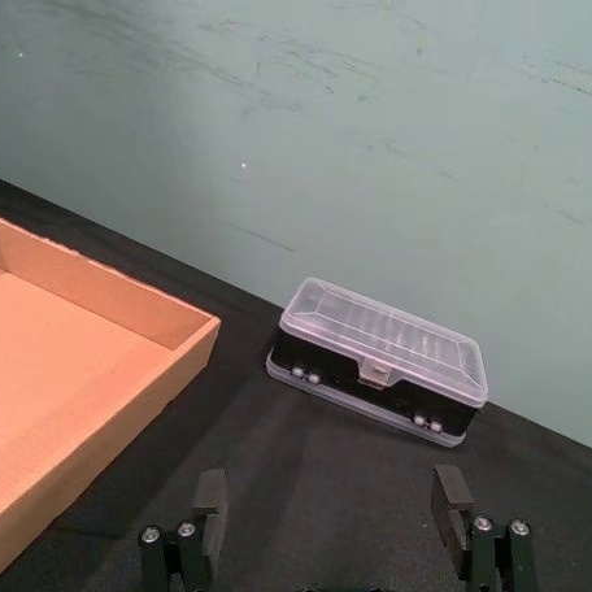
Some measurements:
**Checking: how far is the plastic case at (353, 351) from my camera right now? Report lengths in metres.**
0.35 metres

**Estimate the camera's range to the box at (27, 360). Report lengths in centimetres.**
31 centimetres

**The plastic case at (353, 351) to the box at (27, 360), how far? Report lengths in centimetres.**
21 centimetres

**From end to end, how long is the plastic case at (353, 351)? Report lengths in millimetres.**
151 millimetres

